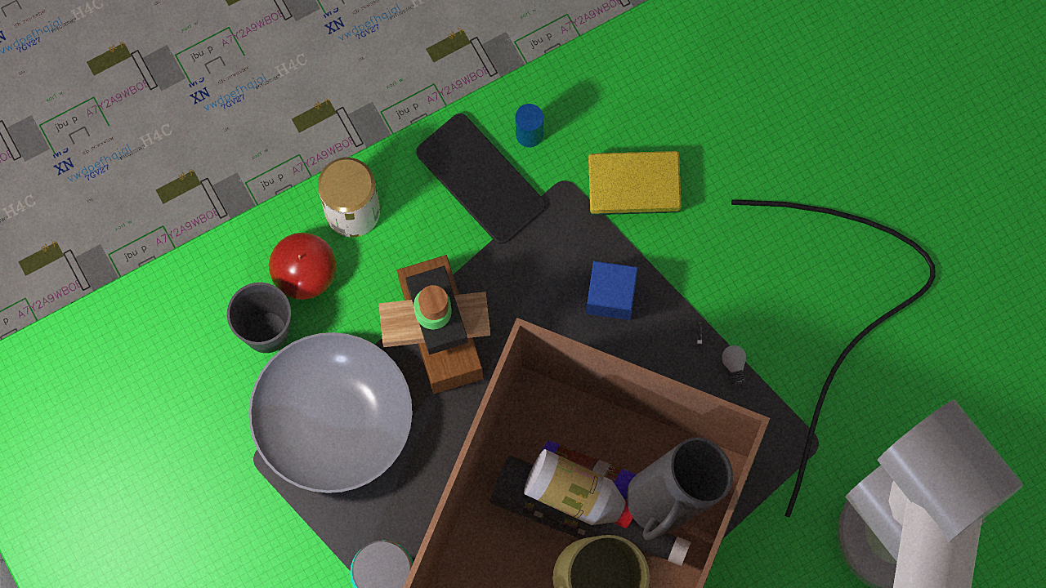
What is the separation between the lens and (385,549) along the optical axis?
3.34 metres

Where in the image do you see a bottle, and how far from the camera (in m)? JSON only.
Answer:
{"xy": [576, 491], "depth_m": 3.279}

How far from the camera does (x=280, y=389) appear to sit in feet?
11.40

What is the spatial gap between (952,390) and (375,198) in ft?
2.34

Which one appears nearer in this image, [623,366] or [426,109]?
[623,366]

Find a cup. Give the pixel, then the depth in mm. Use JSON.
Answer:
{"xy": [260, 316], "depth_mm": 3511}

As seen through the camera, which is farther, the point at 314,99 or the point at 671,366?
the point at 314,99

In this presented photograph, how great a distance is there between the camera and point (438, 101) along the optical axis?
435.8cm

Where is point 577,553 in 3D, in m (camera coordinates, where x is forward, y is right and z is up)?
(3.195, 0.058, -0.279)

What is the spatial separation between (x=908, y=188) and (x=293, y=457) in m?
0.80

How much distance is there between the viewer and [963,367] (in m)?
3.50

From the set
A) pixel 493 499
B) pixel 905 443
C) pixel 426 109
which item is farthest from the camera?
pixel 426 109

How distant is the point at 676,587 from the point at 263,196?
1158mm

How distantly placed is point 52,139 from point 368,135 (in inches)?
18.18

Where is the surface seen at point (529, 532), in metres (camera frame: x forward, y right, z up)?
(3.447, 0.007, -0.277)

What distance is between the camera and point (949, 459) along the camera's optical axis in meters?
3.09

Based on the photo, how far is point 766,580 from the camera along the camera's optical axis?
135.30 inches

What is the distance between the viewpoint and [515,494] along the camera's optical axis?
3.40 metres

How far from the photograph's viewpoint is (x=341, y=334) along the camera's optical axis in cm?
345.8
